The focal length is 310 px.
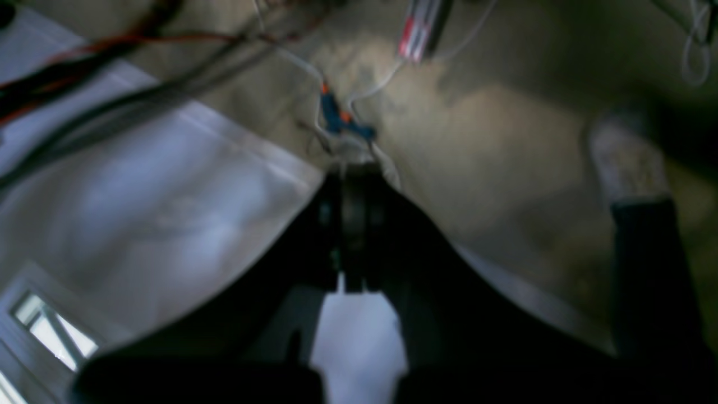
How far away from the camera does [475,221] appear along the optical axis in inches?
9.87

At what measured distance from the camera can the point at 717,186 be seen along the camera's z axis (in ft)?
0.63

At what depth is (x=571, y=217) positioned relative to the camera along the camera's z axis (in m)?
0.23

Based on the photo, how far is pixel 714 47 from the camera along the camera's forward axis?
0.17 meters

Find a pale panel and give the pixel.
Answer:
[139, 186]
